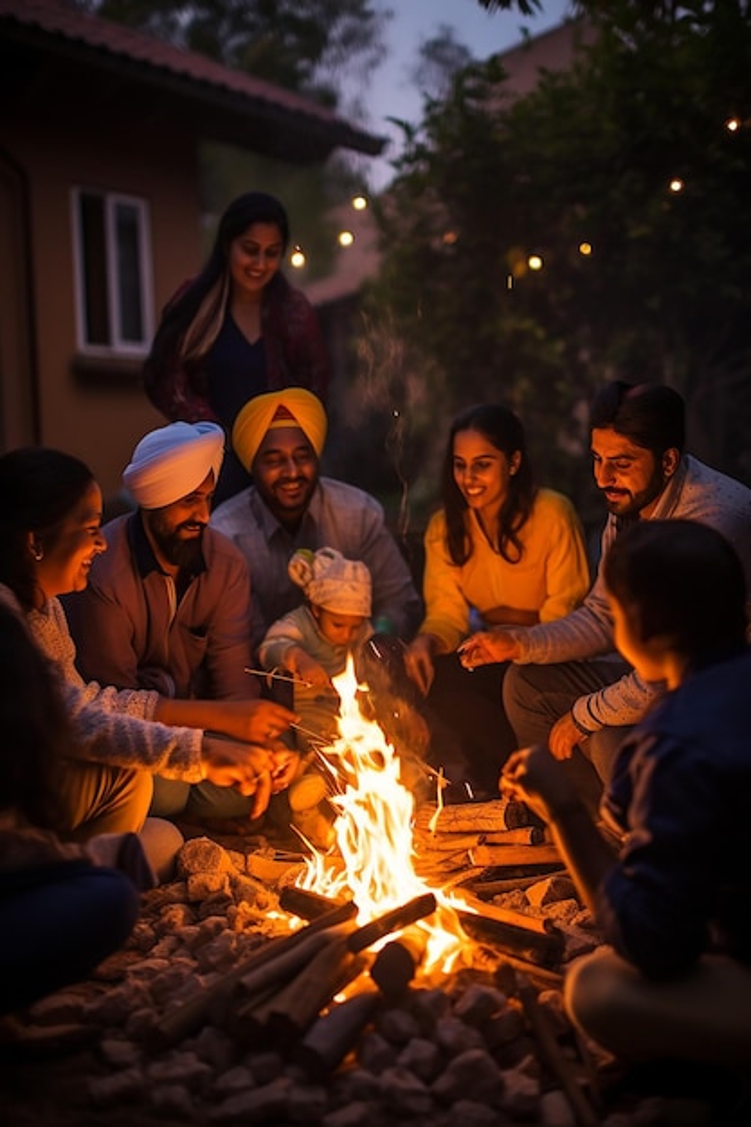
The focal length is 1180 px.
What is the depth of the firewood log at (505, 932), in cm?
368.0
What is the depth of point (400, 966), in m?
3.305
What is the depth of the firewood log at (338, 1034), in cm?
308.0
